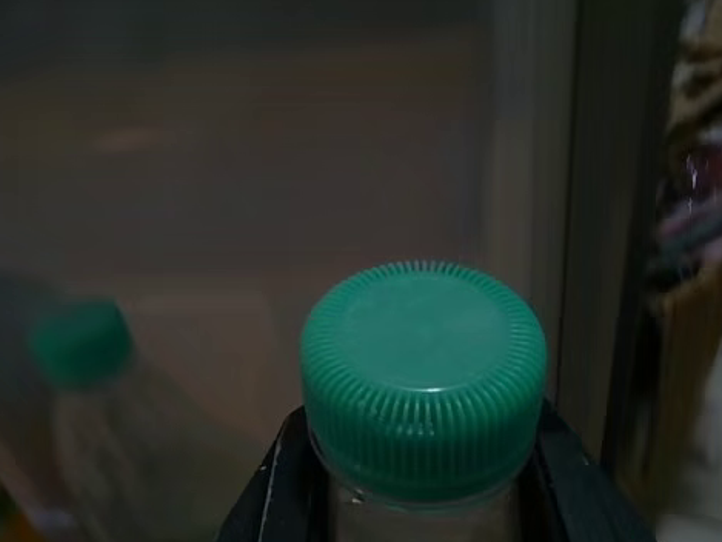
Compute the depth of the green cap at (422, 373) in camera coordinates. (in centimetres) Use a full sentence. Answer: From where the picture was taken, the green cap at (422, 373) is about 7 centimetres away.
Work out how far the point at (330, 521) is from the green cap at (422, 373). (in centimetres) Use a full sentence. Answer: The actual distance between the point at (330, 521) and the green cap at (422, 373) is close to 3 centimetres.
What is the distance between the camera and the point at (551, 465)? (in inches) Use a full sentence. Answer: The point at (551, 465) lies at roughly 3 inches from the camera.
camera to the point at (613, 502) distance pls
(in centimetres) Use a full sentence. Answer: The point at (613, 502) lies at roughly 7 centimetres from the camera.
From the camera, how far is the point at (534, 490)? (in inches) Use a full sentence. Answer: The point at (534, 490) has a depth from the camera of 3 inches.
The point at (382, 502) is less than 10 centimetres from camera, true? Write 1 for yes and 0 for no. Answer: 1
